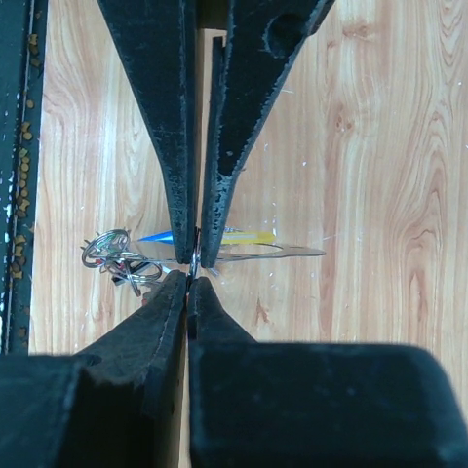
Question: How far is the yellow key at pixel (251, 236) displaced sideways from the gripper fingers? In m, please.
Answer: 0.047 m to the right.

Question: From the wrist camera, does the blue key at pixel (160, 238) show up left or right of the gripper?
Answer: Left.

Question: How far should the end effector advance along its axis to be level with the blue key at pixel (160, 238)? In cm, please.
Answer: 15.0 cm.

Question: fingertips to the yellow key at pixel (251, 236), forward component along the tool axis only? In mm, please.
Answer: 160 mm.

